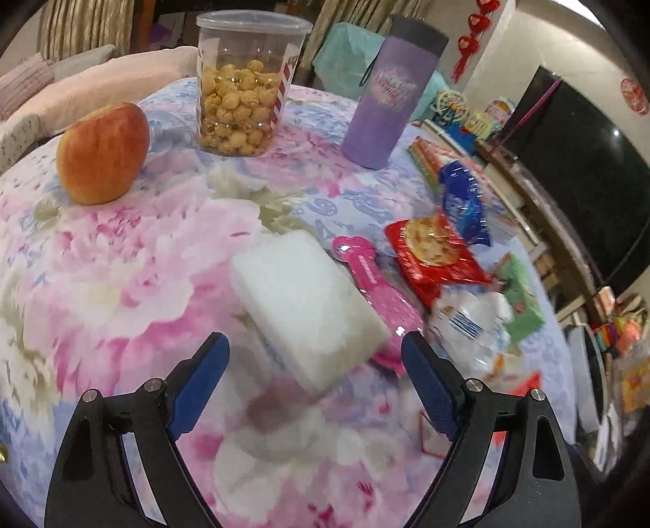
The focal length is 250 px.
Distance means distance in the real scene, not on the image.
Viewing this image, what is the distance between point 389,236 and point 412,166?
0.675ft

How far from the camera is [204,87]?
0.166 m

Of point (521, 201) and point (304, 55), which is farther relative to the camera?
point (304, 55)

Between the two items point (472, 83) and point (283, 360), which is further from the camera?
point (472, 83)

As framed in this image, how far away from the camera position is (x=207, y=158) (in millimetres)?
212

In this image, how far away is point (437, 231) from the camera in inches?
6.91

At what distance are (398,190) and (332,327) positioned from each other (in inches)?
8.38

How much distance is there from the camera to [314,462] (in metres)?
0.099

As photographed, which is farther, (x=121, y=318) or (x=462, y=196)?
(x=462, y=196)

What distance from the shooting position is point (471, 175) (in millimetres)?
225

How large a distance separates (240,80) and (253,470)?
0.887 feet

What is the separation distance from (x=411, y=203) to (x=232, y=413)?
0.257 m

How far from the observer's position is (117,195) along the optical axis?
0.150m

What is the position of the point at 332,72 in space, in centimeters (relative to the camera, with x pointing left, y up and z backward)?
(-15.5, 150.7, -150.5)

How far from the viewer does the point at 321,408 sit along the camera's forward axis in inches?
4.58

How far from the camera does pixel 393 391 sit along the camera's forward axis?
0.130m

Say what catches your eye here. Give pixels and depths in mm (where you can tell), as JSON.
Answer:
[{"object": "apple", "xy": [102, 152]}, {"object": "flowered tablecloth", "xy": [122, 264], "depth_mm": 126}, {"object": "red cookie packet", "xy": [435, 256], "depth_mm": 167}, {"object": "green carton", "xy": [522, 301], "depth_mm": 152}, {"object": "blue bag", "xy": [463, 203], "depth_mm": 207}, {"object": "white foam block", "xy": [309, 301], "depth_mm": 114}]

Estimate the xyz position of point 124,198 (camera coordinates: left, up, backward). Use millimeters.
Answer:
(153, 57, -157)
